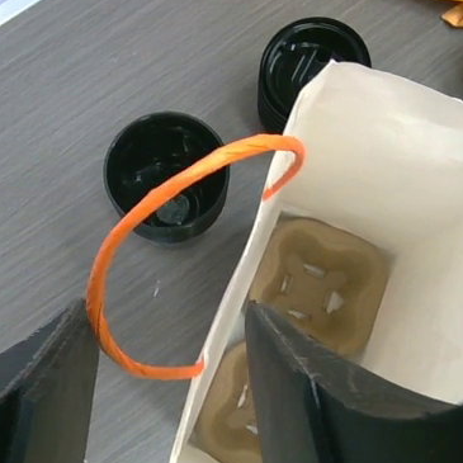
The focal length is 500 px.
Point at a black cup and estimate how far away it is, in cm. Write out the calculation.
Position in the image: (301, 50)
Edges: (258, 98), (351, 29)
Size in the image = √((351 − 258)² + (98 − 29)²) = 116 px
True size ≈ 9.1 cm
Distance = focal length × true size ÷ size in the image = 500 × 9.1 ÷ 116 = 39.2 cm
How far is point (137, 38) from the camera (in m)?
0.52
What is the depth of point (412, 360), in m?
0.31
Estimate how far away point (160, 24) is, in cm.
51.8
